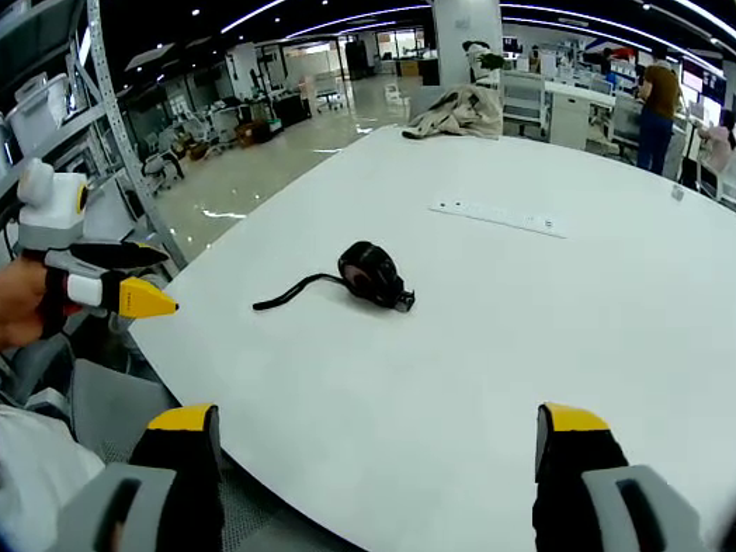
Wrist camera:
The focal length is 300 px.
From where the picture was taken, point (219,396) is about 359 millimeters away.
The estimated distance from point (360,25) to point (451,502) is 6931 millimeters.
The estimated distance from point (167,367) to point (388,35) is 6652 millimeters.
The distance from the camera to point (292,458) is 288 millimeters.
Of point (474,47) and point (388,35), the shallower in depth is point (474,47).
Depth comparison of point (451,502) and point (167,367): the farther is point (167,367).
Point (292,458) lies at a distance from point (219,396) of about 147 millimeters.
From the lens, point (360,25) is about 4551 millimeters away.
